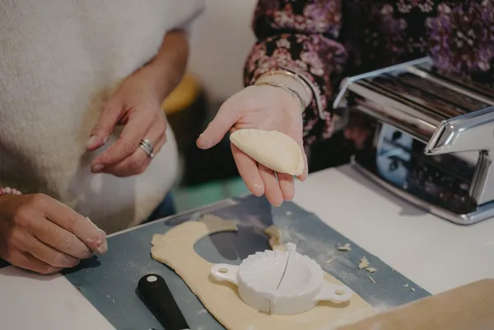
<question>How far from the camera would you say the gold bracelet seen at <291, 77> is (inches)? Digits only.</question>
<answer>47.2</answer>
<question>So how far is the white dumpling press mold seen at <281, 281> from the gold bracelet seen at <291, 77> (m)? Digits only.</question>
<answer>0.311</answer>
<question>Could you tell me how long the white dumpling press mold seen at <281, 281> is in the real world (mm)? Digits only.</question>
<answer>149</answer>
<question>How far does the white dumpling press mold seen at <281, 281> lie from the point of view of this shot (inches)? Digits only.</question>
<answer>39.1</answer>
